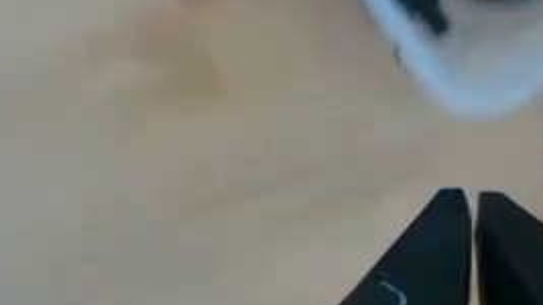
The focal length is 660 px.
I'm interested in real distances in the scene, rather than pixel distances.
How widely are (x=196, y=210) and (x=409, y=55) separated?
2.82 inches

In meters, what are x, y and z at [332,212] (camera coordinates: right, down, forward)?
(0.018, 0.017, 0.188)

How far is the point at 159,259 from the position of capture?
0.187 metres

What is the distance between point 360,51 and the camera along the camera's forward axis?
18.4 cm

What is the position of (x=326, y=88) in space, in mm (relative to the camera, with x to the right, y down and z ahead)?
(16, -18, 185)

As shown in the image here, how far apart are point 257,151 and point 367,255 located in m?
0.043

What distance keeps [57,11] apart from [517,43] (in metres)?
0.125

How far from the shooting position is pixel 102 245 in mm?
186

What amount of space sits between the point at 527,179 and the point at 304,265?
0.233 feet

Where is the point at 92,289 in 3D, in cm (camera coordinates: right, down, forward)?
(-4.5, 3.5, 18.6)

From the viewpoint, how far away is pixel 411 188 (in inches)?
7.42

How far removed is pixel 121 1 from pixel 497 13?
102 millimetres

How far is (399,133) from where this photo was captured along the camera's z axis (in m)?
0.187

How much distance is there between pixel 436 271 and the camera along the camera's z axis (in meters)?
0.075

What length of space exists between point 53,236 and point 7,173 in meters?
0.020

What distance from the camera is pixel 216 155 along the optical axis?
0.607ft

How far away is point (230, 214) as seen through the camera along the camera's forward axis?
0.187 metres

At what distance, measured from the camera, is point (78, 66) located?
18.1 centimetres
